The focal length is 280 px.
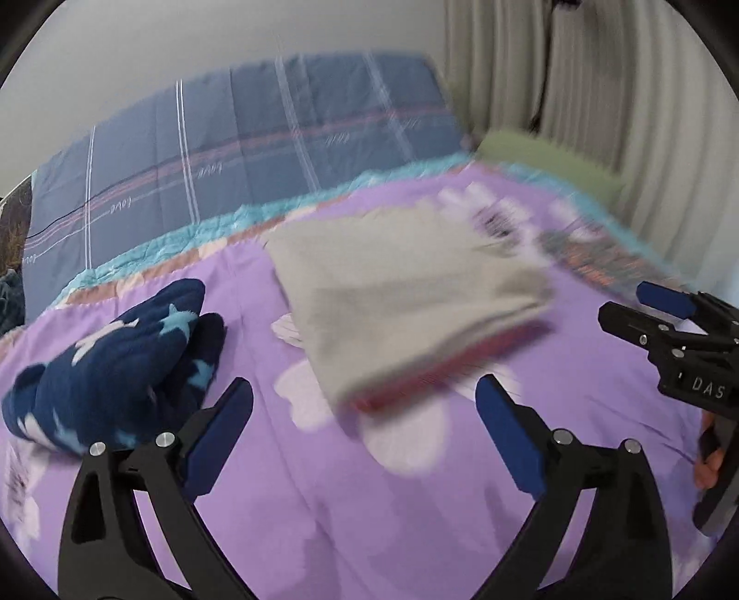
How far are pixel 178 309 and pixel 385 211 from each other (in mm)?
293

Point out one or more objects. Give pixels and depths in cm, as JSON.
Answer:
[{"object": "blue checked bedding", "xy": [240, 152], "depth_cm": 61.4}]

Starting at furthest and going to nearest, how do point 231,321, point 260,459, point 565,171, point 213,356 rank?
1. point 565,171
2. point 231,321
3. point 213,356
4. point 260,459

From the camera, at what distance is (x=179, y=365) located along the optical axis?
0.701 ft

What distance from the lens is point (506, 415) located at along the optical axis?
3.28 inches

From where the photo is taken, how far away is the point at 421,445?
17.0 centimetres

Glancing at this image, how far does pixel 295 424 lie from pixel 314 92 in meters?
0.88

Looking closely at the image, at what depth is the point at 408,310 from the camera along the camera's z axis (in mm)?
220

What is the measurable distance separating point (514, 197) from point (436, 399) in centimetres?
54.4

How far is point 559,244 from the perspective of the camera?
1.405 ft

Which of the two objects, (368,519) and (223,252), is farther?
(223,252)

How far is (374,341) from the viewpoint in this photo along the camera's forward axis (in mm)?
193

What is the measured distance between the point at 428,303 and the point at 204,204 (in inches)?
23.76

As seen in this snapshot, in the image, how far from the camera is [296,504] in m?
0.14

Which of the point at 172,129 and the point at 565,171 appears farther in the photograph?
the point at 565,171

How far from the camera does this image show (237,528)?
125 millimetres

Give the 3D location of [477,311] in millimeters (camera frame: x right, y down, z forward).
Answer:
(90, 9, 218)

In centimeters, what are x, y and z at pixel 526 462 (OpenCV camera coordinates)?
(4.8, 4.8, 6.5)
